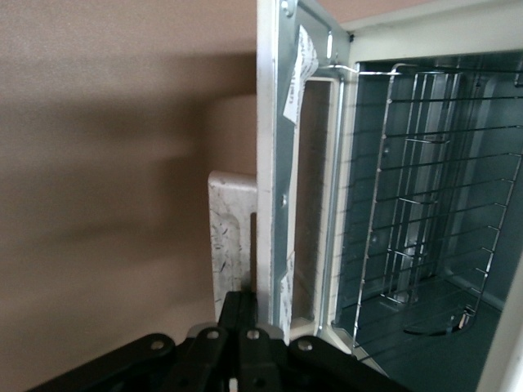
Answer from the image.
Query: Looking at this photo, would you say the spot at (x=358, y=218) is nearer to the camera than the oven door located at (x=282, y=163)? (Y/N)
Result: N
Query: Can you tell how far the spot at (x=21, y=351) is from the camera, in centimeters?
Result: 24.8 cm
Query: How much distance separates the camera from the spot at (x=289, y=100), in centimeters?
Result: 12.6 cm
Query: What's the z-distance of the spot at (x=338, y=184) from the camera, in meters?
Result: 0.276 m
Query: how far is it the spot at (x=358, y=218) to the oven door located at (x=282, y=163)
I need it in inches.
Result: 7.9 in
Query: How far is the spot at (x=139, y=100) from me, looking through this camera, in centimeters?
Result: 22.8 cm
